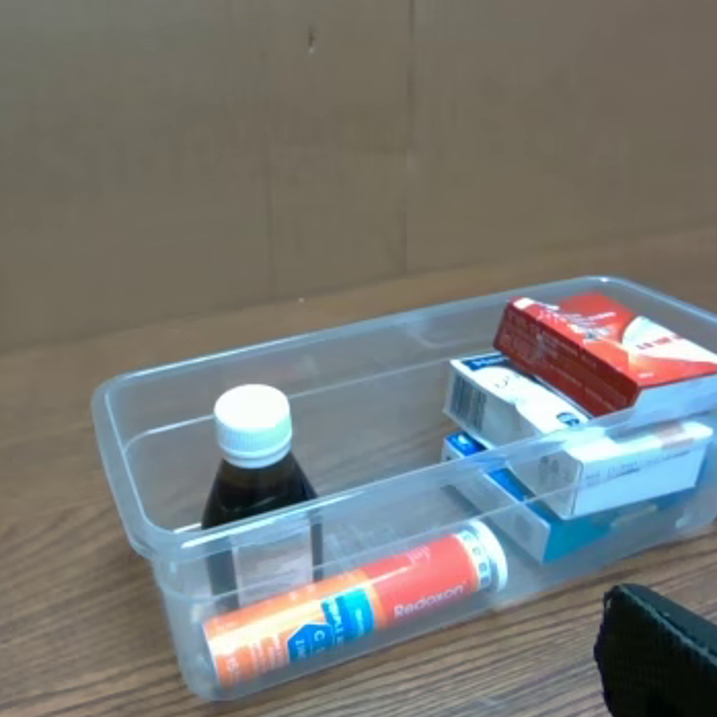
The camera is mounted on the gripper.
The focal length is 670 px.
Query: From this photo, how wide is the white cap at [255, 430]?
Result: Approximately 28 mm.
